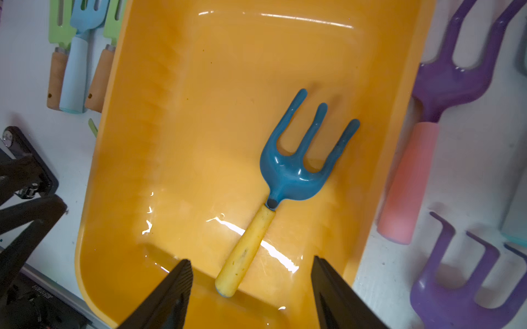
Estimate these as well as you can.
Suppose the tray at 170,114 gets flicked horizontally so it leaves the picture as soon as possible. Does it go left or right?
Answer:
Left
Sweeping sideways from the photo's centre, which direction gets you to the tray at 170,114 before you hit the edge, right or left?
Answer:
Left
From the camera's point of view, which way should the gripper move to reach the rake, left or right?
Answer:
Right
